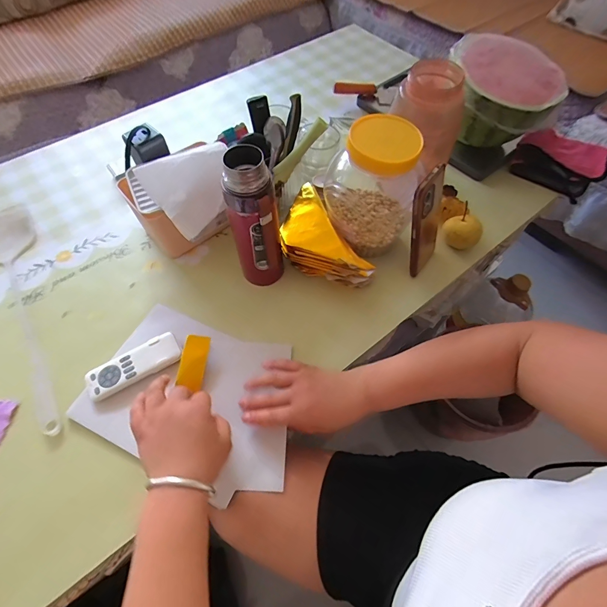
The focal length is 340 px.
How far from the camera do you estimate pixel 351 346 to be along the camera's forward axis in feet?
1.658

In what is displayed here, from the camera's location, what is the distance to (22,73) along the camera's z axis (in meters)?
0.963

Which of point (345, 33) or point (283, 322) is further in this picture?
point (345, 33)

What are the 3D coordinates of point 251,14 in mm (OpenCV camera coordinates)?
(-178, -1001, 1169)

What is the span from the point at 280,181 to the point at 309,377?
32.3 centimetres

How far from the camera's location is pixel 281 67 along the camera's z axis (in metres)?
0.888

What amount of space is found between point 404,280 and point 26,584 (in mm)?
610

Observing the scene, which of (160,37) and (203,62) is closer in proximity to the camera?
(160,37)

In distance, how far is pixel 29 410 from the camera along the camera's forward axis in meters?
0.451

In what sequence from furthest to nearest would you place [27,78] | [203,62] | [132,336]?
[203,62]
[27,78]
[132,336]

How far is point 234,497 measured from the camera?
0.396 meters

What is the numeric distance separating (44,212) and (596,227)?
1354mm

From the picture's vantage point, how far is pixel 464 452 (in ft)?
2.983

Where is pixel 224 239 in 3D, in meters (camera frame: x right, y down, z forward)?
(-0.136, -0.110, 0.580)

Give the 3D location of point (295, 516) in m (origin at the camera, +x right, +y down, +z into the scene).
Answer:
(-0.009, 0.247, 0.391)

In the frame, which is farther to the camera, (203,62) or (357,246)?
(203,62)

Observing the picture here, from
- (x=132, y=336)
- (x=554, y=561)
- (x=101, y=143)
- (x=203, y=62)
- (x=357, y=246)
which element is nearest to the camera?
(x=554, y=561)

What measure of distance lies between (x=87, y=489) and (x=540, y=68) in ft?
3.057

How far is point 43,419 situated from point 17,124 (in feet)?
3.244

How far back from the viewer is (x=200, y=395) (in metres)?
0.386

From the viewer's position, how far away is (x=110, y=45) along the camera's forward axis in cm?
106.4

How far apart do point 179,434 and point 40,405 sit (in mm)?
257

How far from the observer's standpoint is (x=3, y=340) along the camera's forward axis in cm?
50.6
